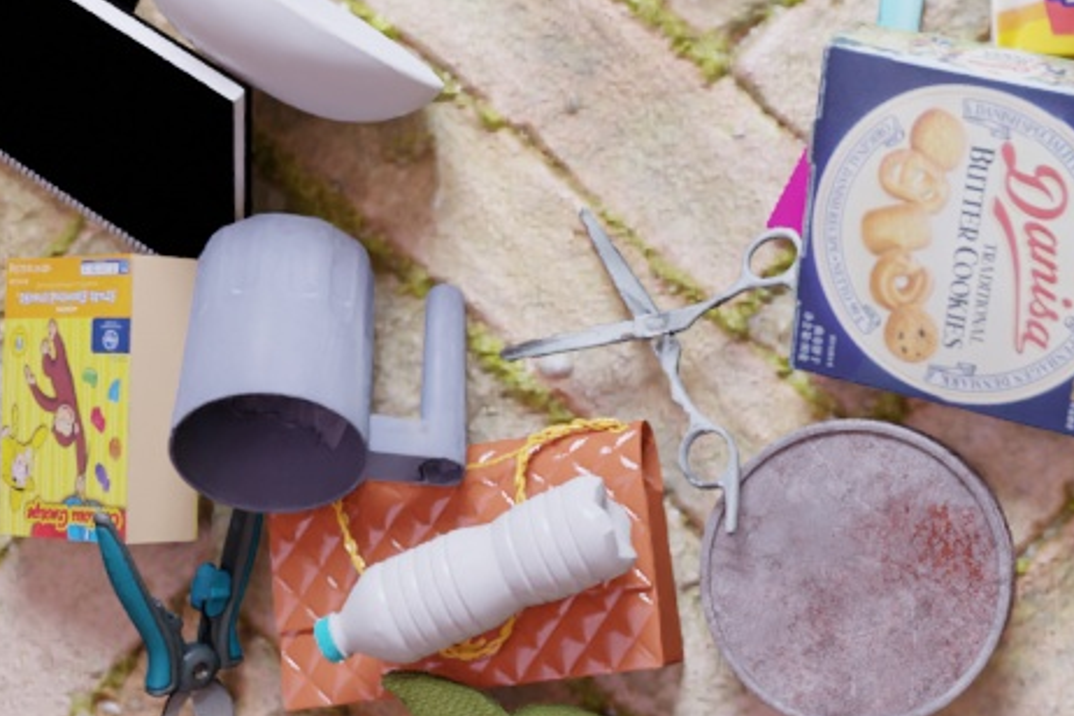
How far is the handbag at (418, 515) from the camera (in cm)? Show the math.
Edges: (269, 591), (669, 544)
Real size across the view ≈ 17.7 cm
Size in pixels = sqrt((669 - 269)^2 + (591 - 544)^2) = 403 px
Focal length ≈ 2130 px
Depth = focal length * real size / size in pixels = 2130 * 17.7 / 403 = 93.6 cm
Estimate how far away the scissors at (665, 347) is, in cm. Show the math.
Edges: (797, 235), (729, 521)
Real size across the view ≈ 12.7 cm
Size in pixels = sqrt((797 - 729)^2 + (521 - 235)^2) = 294 px
Depth = focal length * real size / size in pixels = 2130 * 12.7 / 294 = 92.0 cm
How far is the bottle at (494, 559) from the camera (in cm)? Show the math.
Edges: (315, 644), (628, 510)
Real size across the view ≈ 14.0 cm
Size in pixels = sqrt((628 - 315)^2 + (644 - 510)^2) = 340 px
Depth = focal length * real size / size in pixels = 2130 * 14.0 / 340 = 87.7 cm
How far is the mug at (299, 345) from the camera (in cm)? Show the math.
Edges: (293, 215), (293, 512)
Real size across the view ≈ 12.9 cm
Size in pixels = 512 - 215 = 297 px
Depth = focal length * real size / size in pixels = 2130 * 12.9 / 297 = 92.5 cm
